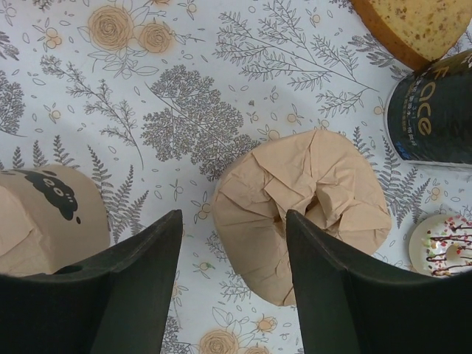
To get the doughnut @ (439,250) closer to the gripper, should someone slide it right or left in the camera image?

left

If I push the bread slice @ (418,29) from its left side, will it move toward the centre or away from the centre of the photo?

away from the centre

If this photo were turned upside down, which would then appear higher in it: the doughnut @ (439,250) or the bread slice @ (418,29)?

the doughnut

